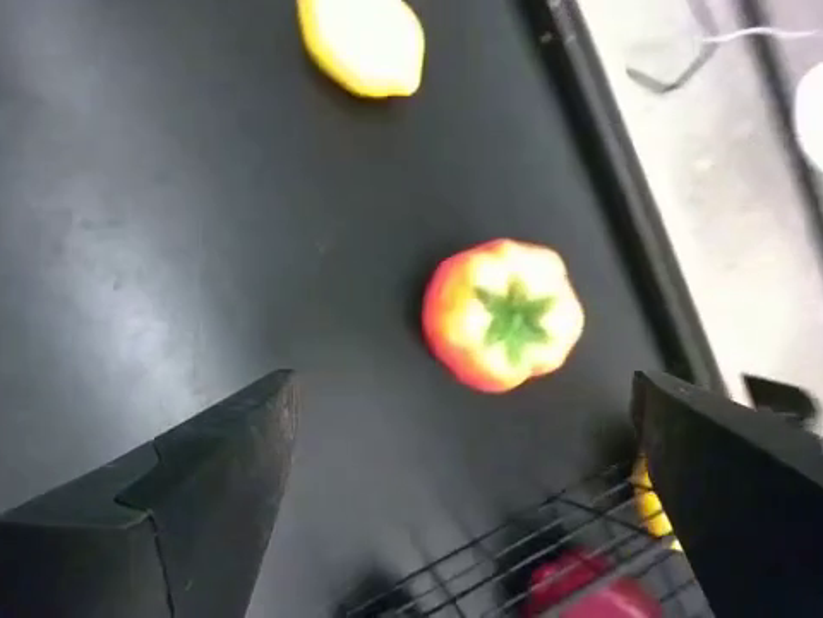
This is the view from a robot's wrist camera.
Operator: If the lemon near (364, 42) should be pushed away from the red-orange tomato near (504, 316), do the fingers go on its right or left side in the camera image?
Robot: right
Operator: Would the lemon near (364, 42) have to move rightward in the image to sit directly above or below the red-orange tomato near (504, 316)?
Robot: yes
Operator: When handing tools across in bottom-to-top image order, which of the lemon near (364, 42) or the red-orange tomato near (504, 316) passes over last?
Robot: the lemon
